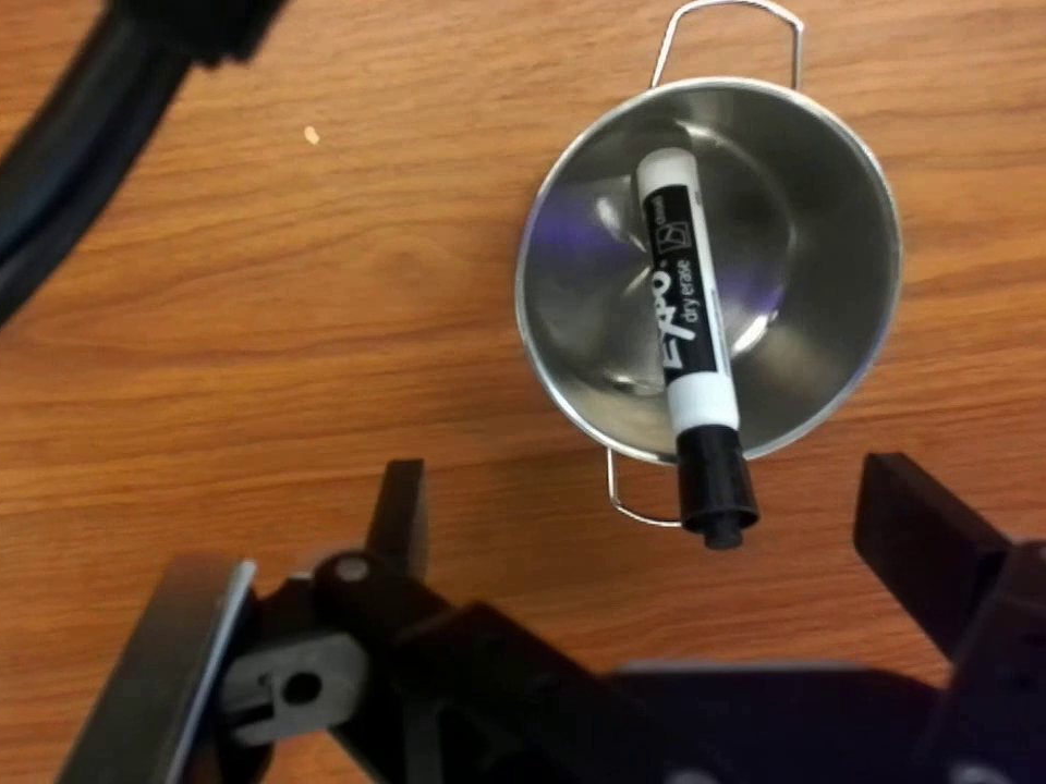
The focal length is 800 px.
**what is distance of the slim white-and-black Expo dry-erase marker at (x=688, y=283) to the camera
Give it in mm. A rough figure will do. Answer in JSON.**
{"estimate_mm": 227}

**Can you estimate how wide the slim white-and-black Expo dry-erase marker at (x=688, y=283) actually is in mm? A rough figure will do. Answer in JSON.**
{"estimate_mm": 19}

